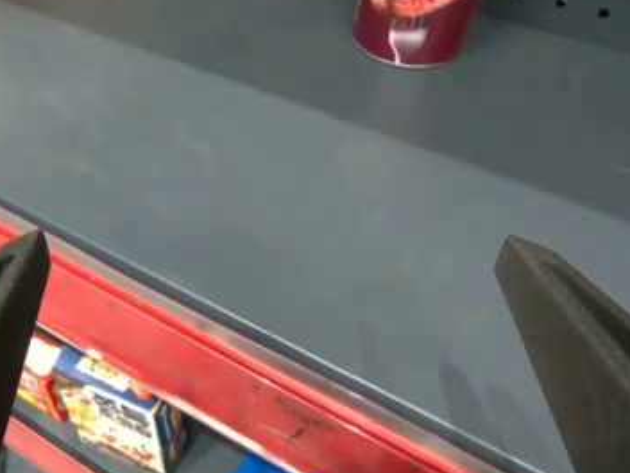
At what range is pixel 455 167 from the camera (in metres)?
0.332

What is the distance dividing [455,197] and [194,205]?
0.135 meters

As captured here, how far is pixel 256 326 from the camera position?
251mm

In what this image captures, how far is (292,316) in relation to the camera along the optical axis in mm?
257

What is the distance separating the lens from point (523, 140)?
352 millimetres

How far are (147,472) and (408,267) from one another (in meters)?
0.387

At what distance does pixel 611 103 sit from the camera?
1.253 feet

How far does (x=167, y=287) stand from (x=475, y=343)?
0.137 meters

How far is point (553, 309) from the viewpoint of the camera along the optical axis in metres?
0.110

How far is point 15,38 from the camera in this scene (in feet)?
1.193

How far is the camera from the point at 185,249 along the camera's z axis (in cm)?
27.1

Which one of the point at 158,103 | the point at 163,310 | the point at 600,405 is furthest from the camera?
the point at 158,103

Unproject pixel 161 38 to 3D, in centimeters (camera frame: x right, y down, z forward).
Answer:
(-9.9, -12.8, 37.7)

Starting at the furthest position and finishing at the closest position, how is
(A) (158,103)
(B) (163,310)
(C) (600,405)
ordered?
1. (A) (158,103)
2. (B) (163,310)
3. (C) (600,405)

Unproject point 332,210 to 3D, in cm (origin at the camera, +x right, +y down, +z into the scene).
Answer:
(0.8, -1.2, 29.9)

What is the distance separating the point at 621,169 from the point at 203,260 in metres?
0.236

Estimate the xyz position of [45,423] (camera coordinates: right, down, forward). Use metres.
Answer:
(-0.277, 0.194, 0.568)

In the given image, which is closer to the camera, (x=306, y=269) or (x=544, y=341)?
(x=544, y=341)

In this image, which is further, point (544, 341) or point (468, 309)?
point (468, 309)

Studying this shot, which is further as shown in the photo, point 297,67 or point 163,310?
point 297,67

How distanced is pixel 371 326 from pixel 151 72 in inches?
8.19

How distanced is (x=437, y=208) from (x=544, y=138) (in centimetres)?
9.0

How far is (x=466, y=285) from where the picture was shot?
0.283m
